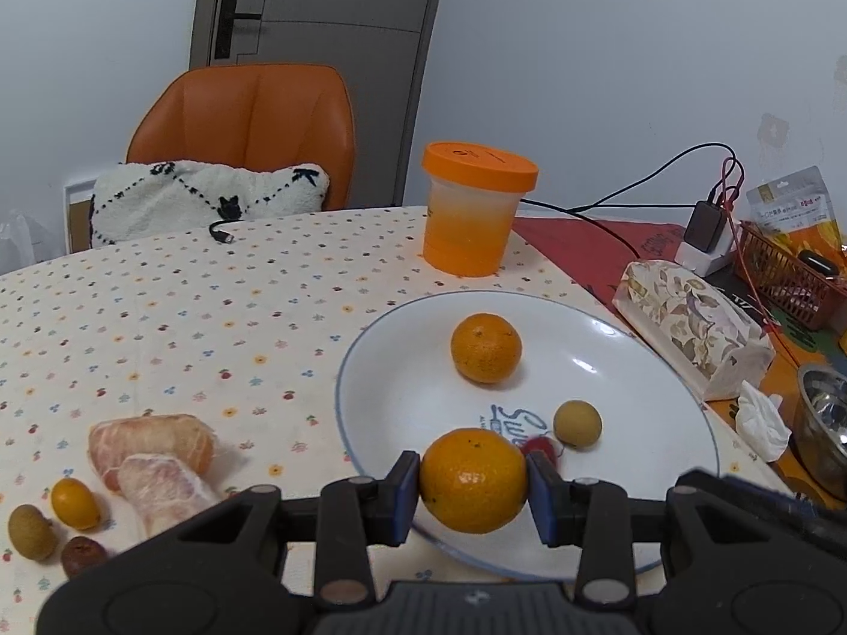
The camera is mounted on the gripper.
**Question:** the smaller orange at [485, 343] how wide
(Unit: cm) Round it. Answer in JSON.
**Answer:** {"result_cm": 4}

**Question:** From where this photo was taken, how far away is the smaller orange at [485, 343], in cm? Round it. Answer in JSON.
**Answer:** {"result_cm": 26}

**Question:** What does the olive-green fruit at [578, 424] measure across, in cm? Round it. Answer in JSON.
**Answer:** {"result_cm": 3}

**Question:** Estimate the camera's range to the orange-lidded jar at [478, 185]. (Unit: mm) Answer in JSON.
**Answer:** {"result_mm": 339}

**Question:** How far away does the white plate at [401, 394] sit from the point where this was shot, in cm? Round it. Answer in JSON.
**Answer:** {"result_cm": 24}

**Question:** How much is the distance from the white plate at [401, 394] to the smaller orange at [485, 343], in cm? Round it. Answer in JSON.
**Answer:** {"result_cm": 6}

